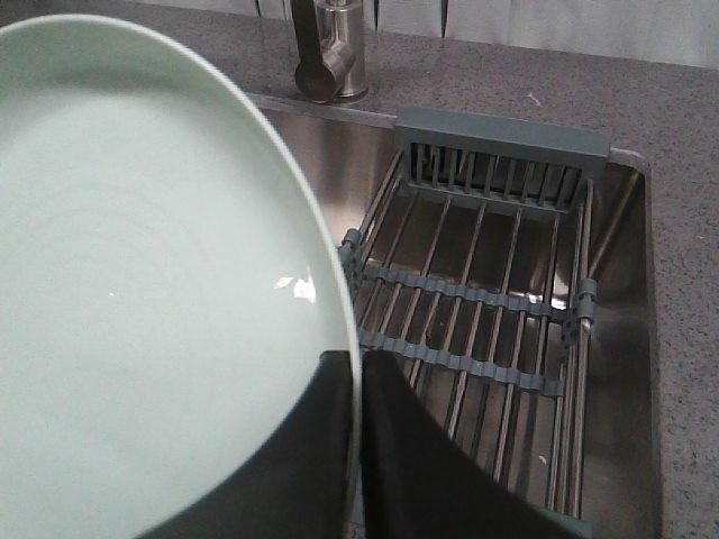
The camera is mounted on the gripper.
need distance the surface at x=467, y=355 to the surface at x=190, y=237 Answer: 0.320 meters
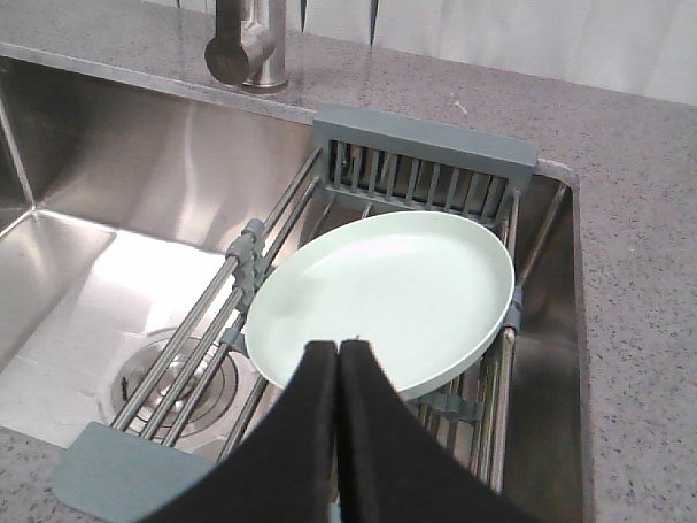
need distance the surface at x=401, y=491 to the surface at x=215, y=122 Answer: 0.519 meters
